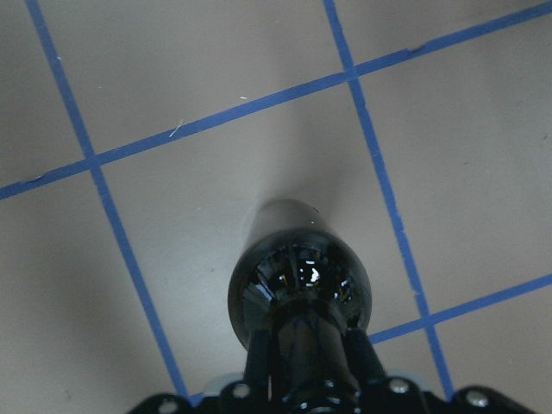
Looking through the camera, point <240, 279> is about 7.8 inches away.
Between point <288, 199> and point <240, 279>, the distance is 6.6 inches.
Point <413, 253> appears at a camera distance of 14.5 inches.
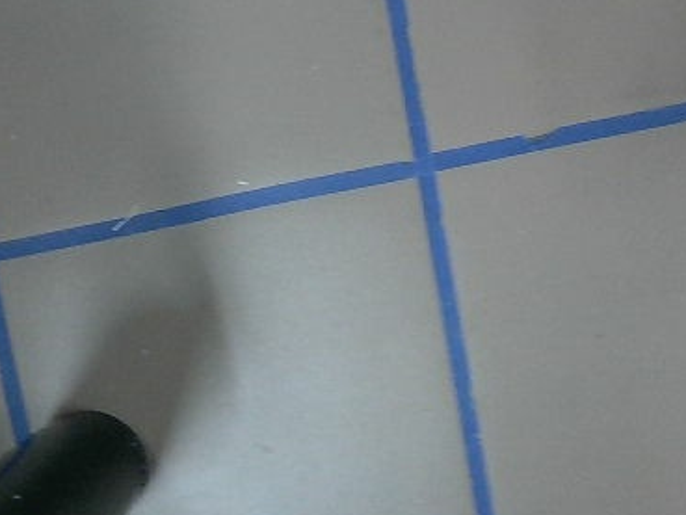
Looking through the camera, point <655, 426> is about 18.2 inches away.
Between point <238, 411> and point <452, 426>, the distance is 4.6 inches.
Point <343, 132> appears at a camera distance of 17.8 inches.
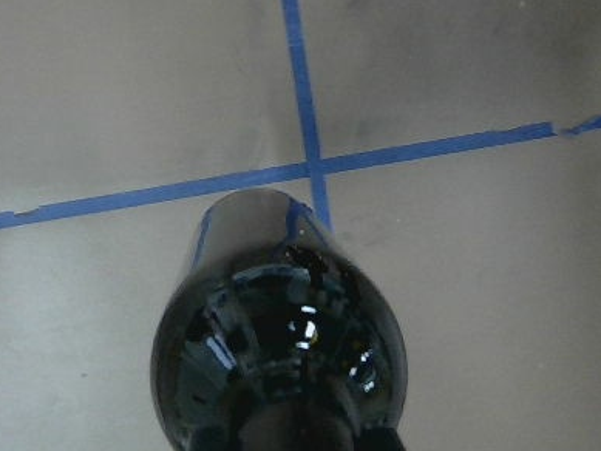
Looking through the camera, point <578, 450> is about 20.3 inches away.
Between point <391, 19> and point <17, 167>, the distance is 9.7 inches.
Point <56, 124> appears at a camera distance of 16.7 inches.
